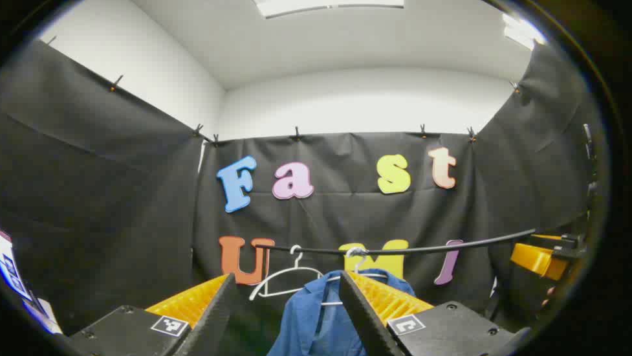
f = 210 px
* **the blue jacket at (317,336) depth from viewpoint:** 37.6 cm
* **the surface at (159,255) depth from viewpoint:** 66.2 cm
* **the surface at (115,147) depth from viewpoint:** 53.9 cm
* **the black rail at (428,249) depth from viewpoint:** 39.8 cm
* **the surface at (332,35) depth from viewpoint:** 162.6 cm
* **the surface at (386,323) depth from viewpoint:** 7.5 cm
